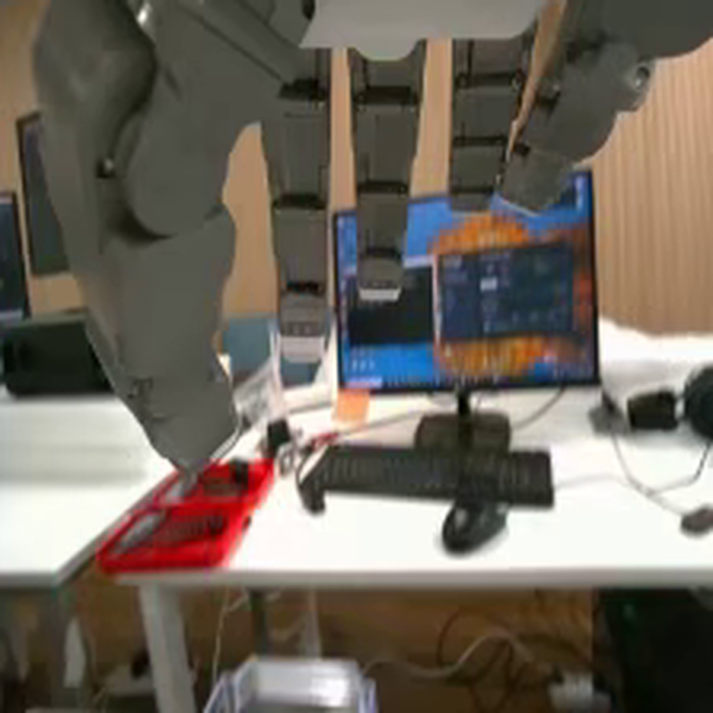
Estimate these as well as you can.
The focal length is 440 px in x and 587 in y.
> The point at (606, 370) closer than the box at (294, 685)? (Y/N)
N.
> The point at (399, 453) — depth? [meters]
Approximately 0.876 m.
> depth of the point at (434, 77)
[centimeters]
Approximately 245.4 cm.
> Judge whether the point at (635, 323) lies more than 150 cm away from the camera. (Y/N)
Y.
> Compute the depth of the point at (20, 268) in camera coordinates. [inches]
Approximately 48.5 in.
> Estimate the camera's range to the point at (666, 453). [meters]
Approximately 0.774 m.
